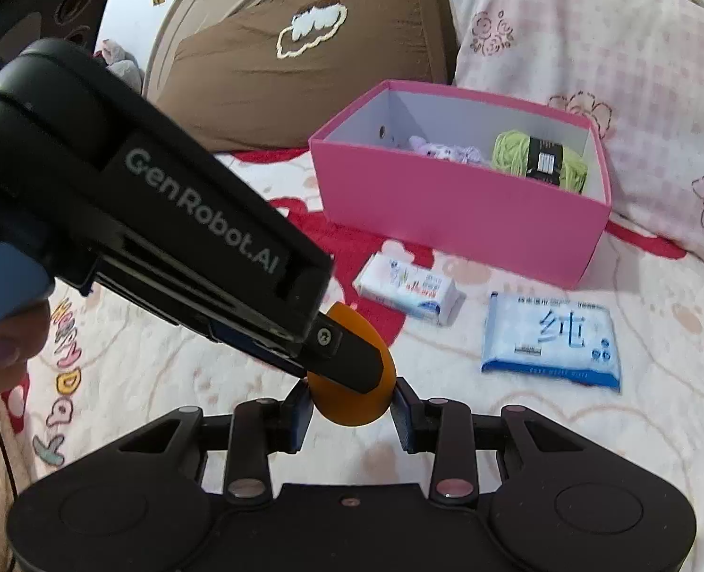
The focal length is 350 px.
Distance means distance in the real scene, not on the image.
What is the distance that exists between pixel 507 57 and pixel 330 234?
34.8 centimetres

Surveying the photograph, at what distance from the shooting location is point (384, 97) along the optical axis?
43.9 cm

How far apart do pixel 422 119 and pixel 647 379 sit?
1.389 ft

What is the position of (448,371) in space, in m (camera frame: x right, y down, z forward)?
(0.075, 0.065, 0.260)

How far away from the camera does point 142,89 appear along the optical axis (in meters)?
0.915

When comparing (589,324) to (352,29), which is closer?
(589,324)

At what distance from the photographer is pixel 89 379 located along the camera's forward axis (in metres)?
0.269

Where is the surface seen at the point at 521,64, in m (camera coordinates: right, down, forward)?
(0.227, -0.303, 0.367)

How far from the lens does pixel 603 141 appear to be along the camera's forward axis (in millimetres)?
343

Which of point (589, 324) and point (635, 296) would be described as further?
point (635, 296)

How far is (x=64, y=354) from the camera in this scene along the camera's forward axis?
11.51 inches

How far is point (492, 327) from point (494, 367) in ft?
0.122

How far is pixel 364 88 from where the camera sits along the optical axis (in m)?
0.465

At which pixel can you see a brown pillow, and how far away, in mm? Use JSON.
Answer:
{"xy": [296, 70], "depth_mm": 486}

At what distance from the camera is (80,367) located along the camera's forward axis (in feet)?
0.916

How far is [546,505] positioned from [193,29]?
105.6 cm

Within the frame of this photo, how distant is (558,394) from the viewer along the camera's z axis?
228mm

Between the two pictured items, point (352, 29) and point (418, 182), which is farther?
point (352, 29)
